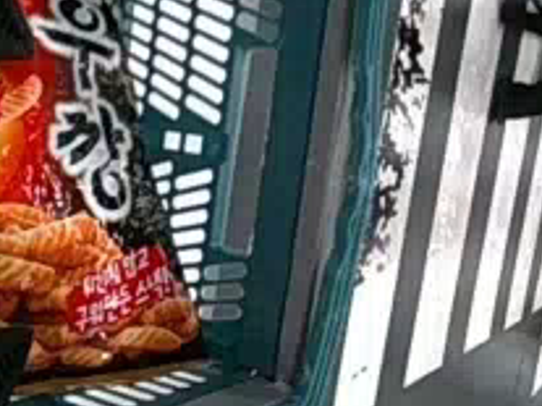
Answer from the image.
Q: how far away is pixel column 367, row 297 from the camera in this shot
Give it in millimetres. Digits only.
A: 2403
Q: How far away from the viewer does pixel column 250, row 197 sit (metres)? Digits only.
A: 0.312
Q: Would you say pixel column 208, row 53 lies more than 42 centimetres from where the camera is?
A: no
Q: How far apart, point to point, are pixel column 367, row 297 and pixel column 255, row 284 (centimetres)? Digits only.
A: 215.9
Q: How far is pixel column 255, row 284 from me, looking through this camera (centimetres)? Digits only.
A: 31.1
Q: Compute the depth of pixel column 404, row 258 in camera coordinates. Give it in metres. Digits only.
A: 2.636
